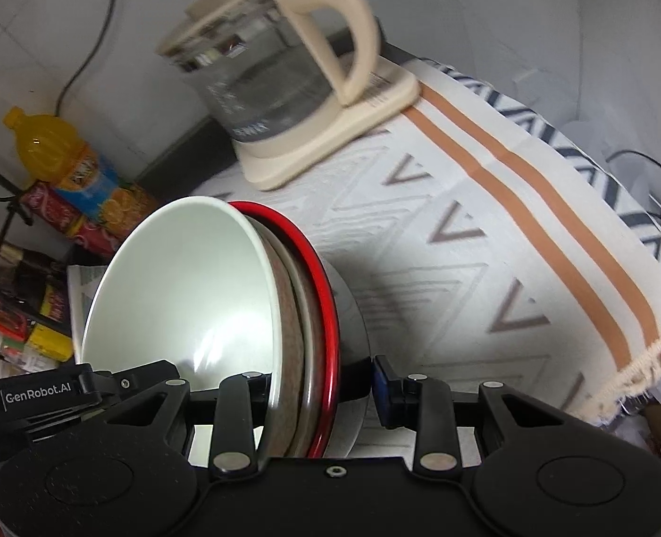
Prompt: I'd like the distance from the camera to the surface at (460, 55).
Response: 52.5 cm

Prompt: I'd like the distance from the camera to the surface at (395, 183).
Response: 30.7 cm

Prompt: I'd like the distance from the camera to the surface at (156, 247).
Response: 16.4 cm

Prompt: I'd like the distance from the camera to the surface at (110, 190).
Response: 39.1 cm

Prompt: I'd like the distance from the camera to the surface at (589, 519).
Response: 3.2 cm

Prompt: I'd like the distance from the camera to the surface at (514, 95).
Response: 63.2 cm

